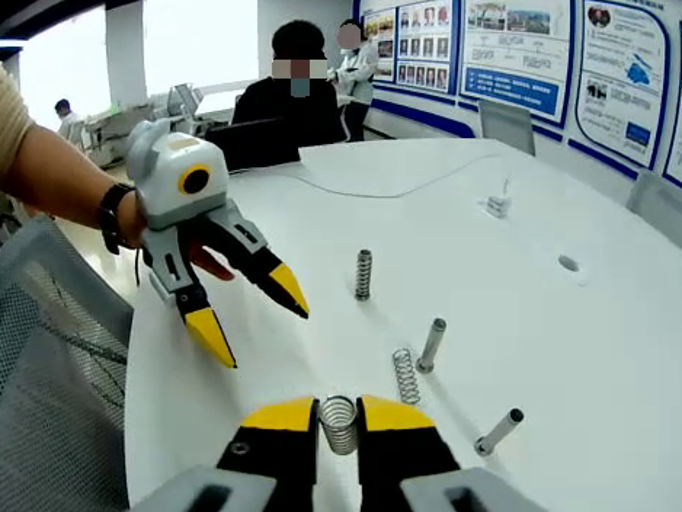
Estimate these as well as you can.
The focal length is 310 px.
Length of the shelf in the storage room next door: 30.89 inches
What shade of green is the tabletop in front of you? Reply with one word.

White

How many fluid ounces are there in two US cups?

There are 16 US fluid ounces in two US cups.

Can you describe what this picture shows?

Two grippers with yellow tips are over a white table with metal springs and pins, in a room with people and posters in the background.

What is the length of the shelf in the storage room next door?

The shelf in the storage room next door is 30.89 inches long.

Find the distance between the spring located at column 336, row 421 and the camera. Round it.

12 cm

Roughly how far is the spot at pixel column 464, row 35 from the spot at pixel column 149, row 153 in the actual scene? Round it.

305 cm

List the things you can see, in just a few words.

Grippers, springs, metal pins, table, chairs, people, wall posters

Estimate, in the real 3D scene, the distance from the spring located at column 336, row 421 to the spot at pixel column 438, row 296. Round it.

25 cm

